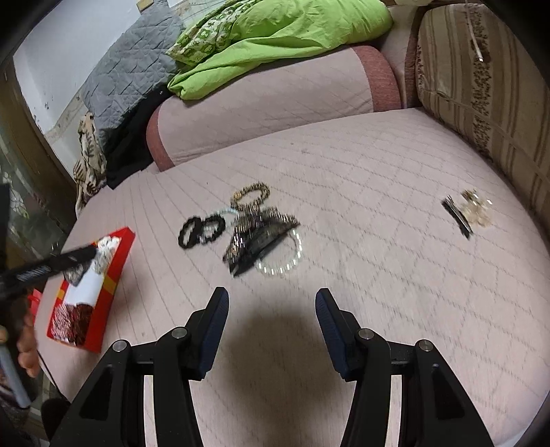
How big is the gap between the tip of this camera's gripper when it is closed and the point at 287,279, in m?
0.093

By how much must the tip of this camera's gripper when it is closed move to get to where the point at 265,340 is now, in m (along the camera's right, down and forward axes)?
(-0.007, 0.061, 0.054)

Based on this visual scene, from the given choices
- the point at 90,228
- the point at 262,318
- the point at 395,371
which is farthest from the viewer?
the point at 90,228

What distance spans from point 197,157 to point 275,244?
1.548ft

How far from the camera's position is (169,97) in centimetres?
56.3

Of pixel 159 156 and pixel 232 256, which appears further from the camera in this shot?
pixel 159 156

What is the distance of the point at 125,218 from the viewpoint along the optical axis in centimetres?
46.0

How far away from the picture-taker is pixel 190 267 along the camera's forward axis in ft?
0.910

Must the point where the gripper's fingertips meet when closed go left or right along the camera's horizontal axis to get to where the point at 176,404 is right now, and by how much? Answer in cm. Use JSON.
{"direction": "left", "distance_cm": 2.9}

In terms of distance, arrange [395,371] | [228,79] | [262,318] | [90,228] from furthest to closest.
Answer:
[90,228] → [228,79] → [262,318] → [395,371]

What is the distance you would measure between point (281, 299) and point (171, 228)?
0.253 m

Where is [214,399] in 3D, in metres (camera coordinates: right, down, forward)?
(-0.055, 0.154, 0.153)

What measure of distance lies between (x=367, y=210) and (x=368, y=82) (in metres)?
0.419

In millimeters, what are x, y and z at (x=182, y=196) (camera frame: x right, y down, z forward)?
(-189, -87, 414)

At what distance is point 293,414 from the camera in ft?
0.423

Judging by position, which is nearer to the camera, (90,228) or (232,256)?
(232,256)

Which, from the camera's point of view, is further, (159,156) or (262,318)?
(159,156)

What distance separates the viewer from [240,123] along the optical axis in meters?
0.508

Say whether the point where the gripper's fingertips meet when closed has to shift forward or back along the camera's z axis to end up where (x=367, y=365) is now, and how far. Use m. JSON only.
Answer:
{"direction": "back", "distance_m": 0.072}

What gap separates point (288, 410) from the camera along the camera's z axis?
13.3 cm

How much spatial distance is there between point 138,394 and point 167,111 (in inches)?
27.73

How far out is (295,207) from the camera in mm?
286

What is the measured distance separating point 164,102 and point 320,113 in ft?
1.706

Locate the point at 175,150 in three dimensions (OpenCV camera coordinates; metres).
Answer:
(-0.297, -0.269, 0.568)

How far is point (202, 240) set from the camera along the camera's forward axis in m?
0.298

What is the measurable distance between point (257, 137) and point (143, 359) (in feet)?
1.869

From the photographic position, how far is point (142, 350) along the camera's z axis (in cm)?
6.6
